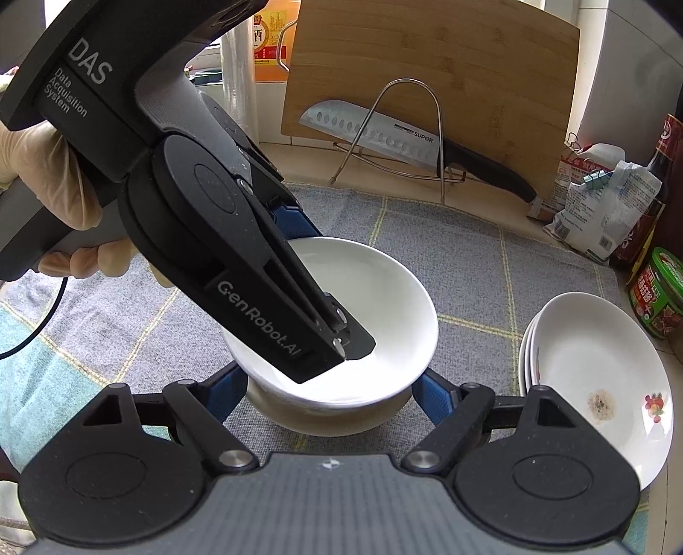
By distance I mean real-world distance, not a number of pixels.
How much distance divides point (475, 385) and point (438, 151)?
303 millimetres

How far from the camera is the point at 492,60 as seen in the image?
0.258 m

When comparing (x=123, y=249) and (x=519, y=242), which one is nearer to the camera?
(x=123, y=249)

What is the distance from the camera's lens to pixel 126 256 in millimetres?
116

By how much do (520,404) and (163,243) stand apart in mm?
116

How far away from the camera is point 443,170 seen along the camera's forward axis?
1.079 feet

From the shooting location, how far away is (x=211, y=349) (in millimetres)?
230

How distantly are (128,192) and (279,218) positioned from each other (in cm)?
12.2

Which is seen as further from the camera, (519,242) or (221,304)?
(519,242)

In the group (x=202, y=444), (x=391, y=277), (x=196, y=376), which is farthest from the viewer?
(x=196, y=376)

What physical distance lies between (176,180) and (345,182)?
0.354m

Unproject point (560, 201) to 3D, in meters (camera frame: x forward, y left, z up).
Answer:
(0.337, -0.313, 0.124)

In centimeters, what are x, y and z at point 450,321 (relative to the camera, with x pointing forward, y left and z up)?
(25.5, -10.1, -2.4)

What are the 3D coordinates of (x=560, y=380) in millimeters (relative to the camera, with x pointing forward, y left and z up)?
(196, -181, -69)

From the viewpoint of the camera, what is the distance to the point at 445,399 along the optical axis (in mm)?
105

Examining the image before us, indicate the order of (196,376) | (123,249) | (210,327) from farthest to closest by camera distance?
(210,327), (196,376), (123,249)

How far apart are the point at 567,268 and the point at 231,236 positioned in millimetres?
390

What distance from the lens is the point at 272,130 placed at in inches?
18.20

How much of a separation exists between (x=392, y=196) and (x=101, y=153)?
1.149 ft

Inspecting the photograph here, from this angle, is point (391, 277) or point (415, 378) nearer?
point (415, 378)

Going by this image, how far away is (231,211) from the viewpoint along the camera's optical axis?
0.081 metres

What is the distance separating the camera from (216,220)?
0.070 meters

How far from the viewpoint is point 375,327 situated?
0.173 m
